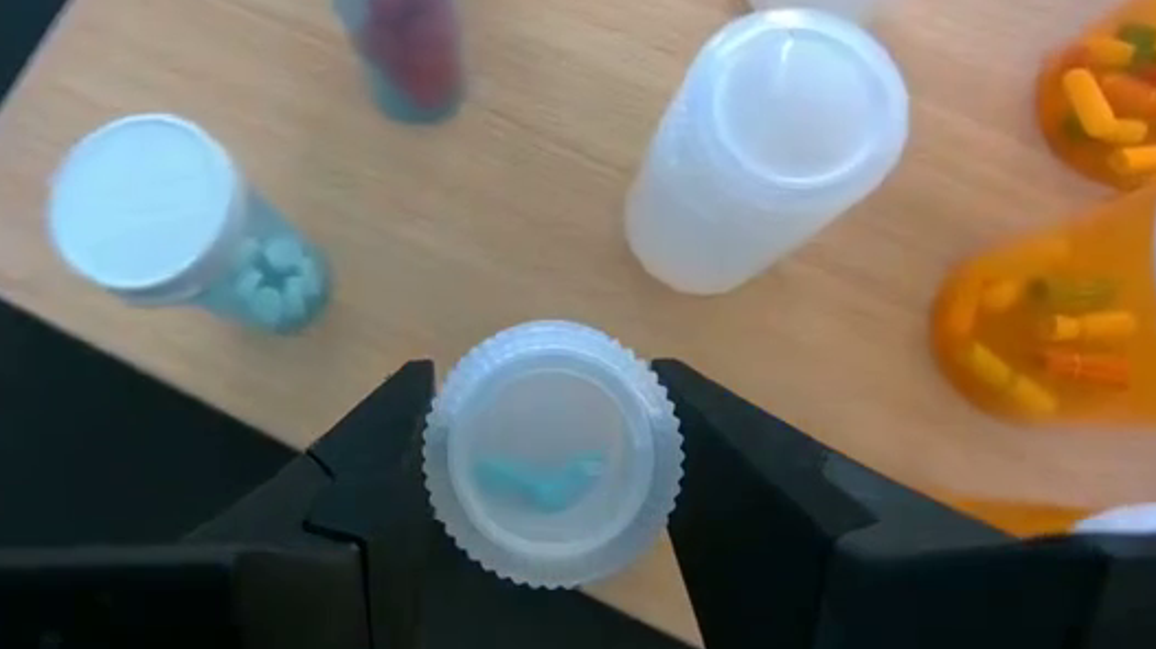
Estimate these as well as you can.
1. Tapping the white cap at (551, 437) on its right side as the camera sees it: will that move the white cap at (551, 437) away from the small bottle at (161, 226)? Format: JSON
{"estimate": "no"}
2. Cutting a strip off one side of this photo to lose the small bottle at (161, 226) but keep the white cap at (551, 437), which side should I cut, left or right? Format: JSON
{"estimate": "left"}
